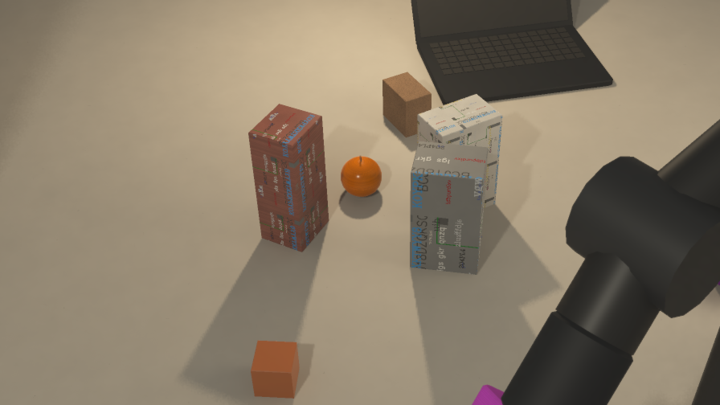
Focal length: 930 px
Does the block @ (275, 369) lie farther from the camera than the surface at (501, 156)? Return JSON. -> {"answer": false}
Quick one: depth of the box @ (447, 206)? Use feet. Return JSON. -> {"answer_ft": 4.0}
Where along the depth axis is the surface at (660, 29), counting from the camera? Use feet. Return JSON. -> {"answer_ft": 5.8}
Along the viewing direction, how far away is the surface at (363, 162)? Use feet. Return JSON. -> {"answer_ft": 4.6}
